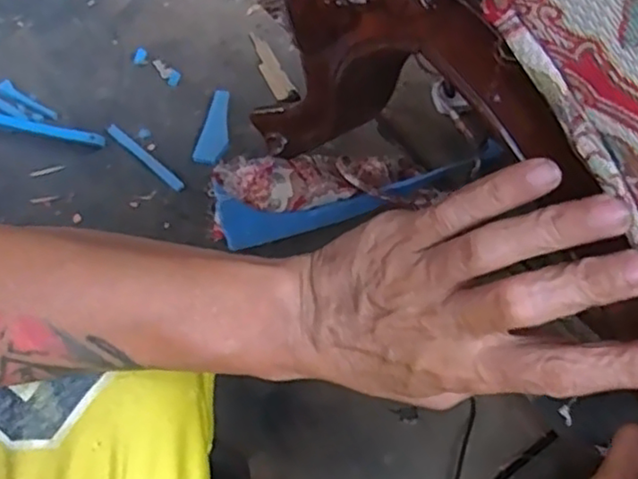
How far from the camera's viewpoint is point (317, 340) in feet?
1.03

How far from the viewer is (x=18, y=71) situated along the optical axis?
3.518ft

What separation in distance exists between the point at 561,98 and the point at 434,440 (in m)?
0.59

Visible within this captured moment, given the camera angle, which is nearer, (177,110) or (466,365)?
(466,365)

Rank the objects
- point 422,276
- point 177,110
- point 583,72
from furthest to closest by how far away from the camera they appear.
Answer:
point 177,110
point 422,276
point 583,72

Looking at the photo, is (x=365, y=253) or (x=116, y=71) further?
(x=116, y=71)

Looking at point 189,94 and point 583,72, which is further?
point 189,94

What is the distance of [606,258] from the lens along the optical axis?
0.806 ft

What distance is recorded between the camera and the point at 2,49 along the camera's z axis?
1.10m

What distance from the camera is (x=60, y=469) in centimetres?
31.1

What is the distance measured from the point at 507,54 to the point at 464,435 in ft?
1.94

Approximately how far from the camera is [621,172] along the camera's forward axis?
238 mm

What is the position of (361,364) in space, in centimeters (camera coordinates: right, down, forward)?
(2.0, 5.9, 31.3)

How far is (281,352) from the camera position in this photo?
319mm

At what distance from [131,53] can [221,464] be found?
67.4 cm

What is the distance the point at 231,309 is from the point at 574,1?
0.19 meters

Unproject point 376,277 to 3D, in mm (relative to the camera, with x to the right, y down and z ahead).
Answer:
(26, 17, 297)

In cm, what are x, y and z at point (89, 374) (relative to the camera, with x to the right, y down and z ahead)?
(-10.9, 6.5, 32.2)

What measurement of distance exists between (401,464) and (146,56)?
2.383 feet

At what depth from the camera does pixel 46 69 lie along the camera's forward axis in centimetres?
107.5

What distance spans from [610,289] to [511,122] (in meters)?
0.08

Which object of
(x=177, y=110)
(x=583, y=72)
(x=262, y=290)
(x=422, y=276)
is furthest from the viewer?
(x=177, y=110)

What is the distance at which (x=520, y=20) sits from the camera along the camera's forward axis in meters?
0.24
